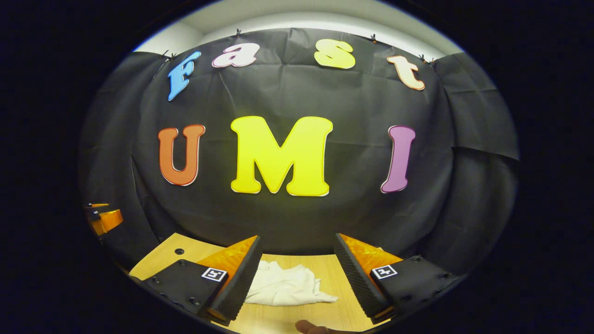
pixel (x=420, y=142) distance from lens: 49.4 centimetres
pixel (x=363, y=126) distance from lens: 48.9 centimetres
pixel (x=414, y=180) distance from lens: 52.3 centimetres
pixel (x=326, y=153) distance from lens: 50.0 centimetres
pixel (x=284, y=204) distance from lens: 52.6 centimetres
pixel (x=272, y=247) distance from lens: 56.4 centimetres
